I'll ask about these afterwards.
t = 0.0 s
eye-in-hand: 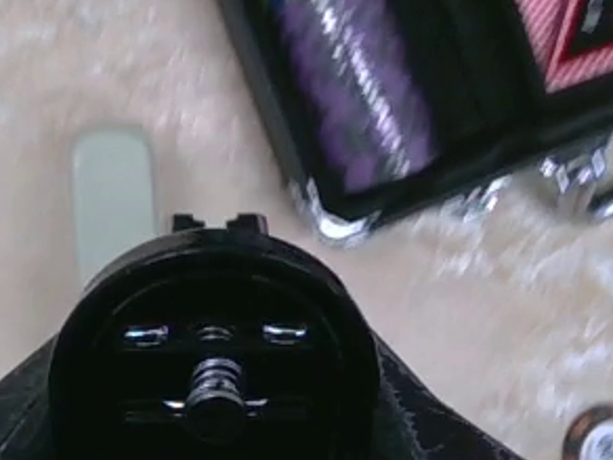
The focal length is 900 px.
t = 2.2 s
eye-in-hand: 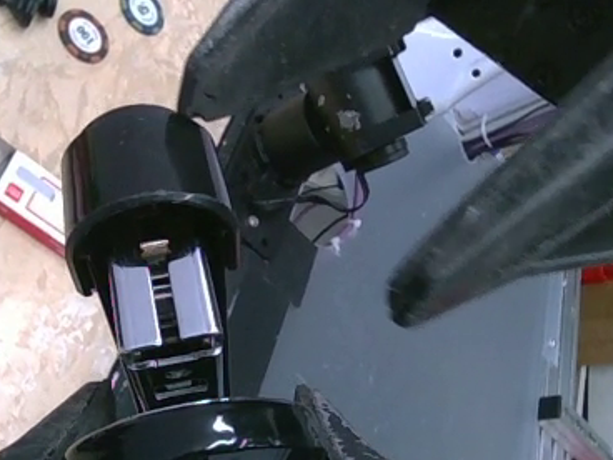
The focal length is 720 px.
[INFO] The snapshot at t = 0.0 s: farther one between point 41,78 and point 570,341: Point 570,341.
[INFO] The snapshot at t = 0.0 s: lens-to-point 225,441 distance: 0.12 metres.
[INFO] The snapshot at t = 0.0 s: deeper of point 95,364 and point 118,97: Point 118,97.
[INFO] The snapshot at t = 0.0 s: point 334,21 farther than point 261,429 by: 0.18 metres.
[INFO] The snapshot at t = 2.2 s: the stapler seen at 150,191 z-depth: 0.10 metres.
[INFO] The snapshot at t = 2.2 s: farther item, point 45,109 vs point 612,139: Point 45,109.
